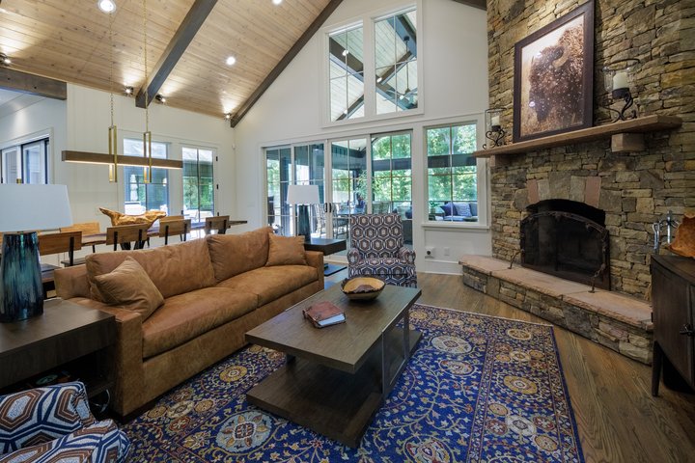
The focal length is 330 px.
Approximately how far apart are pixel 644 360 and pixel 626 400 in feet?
2.07

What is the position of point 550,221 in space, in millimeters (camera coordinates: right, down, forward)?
(2293, -114, 3701)

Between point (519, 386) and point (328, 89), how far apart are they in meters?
5.37

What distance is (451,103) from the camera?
4770 mm

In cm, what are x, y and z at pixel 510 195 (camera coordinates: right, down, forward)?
(203, -45, 410)

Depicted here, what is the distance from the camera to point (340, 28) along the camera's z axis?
570cm

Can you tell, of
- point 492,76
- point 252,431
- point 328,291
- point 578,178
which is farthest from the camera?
point 492,76

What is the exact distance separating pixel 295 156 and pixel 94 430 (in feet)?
18.9

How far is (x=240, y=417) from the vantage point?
1815 mm

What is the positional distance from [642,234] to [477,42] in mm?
3254

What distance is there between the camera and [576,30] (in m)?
3.13

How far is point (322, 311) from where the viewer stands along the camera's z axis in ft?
6.73

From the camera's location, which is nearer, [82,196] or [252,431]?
[252,431]

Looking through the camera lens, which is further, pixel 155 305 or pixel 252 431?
pixel 155 305

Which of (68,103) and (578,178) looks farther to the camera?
(68,103)

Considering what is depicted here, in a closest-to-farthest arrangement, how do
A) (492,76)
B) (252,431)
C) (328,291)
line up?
(252,431)
(328,291)
(492,76)

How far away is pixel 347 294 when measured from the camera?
2336 millimetres

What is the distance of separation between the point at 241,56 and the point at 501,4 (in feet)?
13.4

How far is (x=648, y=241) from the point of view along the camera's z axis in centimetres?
273

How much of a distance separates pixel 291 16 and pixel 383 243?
4177 millimetres

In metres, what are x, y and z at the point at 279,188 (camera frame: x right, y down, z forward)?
(-1.39, -0.88, 6.71)

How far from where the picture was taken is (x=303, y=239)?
148 inches

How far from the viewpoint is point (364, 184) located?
18.4 feet
